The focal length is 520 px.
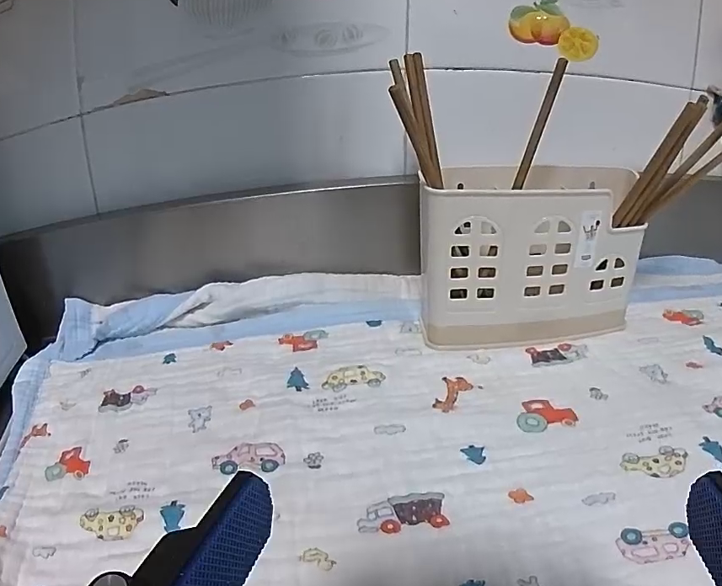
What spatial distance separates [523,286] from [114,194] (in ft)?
1.37

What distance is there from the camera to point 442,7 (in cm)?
43.7

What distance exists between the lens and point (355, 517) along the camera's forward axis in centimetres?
29.4

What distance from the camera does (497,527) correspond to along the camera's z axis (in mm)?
276

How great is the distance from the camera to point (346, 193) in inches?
19.31

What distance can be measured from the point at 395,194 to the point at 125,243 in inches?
10.95

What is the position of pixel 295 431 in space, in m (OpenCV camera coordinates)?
(-0.050, 0.098, 0.365)

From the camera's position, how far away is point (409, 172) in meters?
0.51

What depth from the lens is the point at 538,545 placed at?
260 mm

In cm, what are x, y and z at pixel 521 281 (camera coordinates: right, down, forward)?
(13.0, -1.0, 40.7)

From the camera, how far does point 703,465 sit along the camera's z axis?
0.928ft

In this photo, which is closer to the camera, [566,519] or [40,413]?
[566,519]

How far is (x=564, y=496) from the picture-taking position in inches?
11.34

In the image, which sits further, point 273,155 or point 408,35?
point 273,155

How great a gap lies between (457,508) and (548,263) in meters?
0.21

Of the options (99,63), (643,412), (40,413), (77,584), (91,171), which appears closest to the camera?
(77,584)

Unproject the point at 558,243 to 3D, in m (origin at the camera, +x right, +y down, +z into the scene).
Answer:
(0.156, -0.041, 0.390)

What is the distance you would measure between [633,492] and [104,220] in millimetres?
522

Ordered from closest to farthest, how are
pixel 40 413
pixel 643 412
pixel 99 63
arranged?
1. pixel 643 412
2. pixel 40 413
3. pixel 99 63

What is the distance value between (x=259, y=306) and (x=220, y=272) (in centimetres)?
6.0

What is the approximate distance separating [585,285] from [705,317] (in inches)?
6.40

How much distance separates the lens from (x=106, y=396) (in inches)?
16.19
